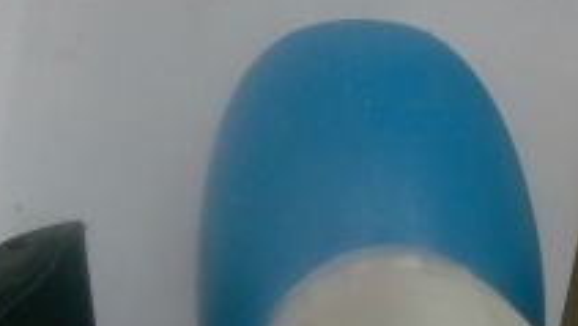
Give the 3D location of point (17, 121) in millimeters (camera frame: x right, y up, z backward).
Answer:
(-112, 17, -247)

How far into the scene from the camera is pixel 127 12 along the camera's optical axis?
0.245 metres

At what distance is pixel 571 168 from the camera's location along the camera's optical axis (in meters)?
0.246

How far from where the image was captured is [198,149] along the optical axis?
9.71 inches

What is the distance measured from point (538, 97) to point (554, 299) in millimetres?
86

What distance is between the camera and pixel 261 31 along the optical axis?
24.5 centimetres

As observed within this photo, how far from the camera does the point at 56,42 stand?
24.5 cm

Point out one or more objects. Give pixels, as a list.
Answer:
- blue bottle (368,195)

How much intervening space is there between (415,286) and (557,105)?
0.692 feet

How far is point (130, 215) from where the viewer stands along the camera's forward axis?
0.248 metres

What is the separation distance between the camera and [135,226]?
248 mm

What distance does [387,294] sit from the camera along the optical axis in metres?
0.056

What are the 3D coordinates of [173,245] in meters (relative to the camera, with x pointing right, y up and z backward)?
(-0.048, -0.035, -0.248)

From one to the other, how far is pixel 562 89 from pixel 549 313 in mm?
94

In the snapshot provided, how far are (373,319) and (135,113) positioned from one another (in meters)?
0.210
